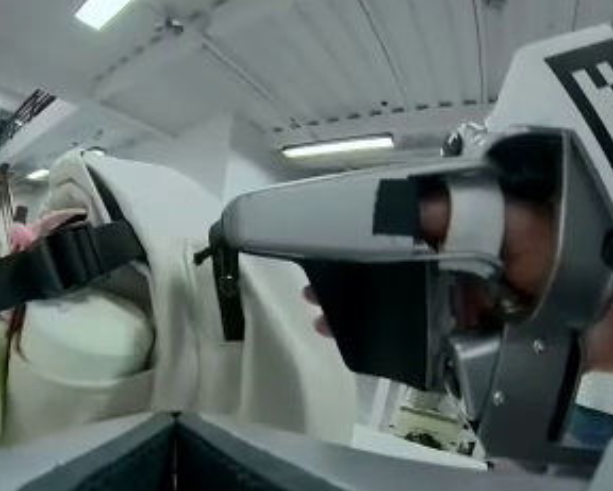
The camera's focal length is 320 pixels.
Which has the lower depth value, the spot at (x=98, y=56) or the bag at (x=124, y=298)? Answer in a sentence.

The bag at (x=124, y=298) sits closer.

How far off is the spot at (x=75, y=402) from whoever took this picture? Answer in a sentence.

I'd estimate 10.0 centimetres.

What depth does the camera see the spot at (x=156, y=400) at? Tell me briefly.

About 13.0 centimetres.

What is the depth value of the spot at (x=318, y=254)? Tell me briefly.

Somewhere near 11.9 centimetres.

